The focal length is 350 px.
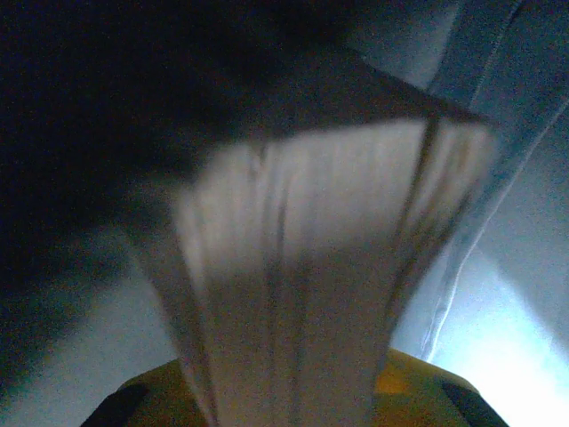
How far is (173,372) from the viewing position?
68 millimetres

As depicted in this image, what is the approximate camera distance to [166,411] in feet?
0.188

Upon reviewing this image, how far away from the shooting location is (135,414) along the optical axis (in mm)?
55

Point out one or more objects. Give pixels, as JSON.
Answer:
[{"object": "book", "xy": [320, 267]}]

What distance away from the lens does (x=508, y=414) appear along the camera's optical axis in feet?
0.593

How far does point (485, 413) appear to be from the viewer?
5.4 cm

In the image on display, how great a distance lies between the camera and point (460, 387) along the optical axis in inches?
2.40

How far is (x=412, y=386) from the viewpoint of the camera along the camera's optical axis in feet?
0.207

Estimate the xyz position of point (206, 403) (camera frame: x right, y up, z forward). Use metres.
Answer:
(-0.013, -0.031, 0.059)

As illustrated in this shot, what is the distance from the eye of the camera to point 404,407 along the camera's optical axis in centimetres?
5.7
